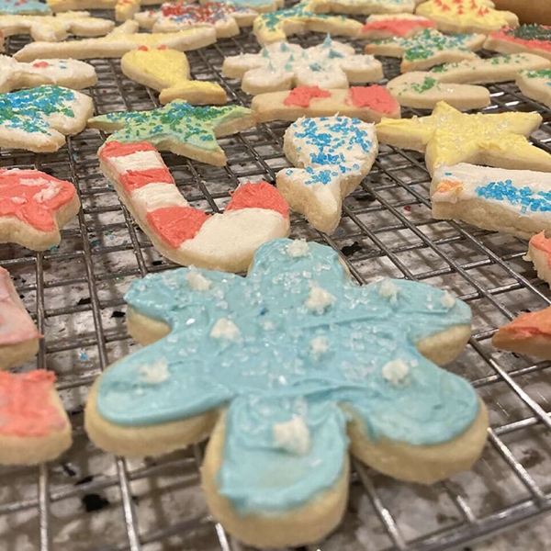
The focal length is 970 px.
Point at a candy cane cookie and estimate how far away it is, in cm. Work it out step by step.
Location: (187, 220)
Opposite edges: (101, 167), (285, 235)
Apparent size = √((285 - 101)² + (235 - 167)²) = 196 px
True size ≈ 5.3 cm
Depth = focal length · true size / apparent size = 970 · 5.3 / 196 = 26.2 cm
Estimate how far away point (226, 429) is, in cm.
20.3
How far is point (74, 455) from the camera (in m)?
0.215
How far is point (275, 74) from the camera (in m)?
0.349
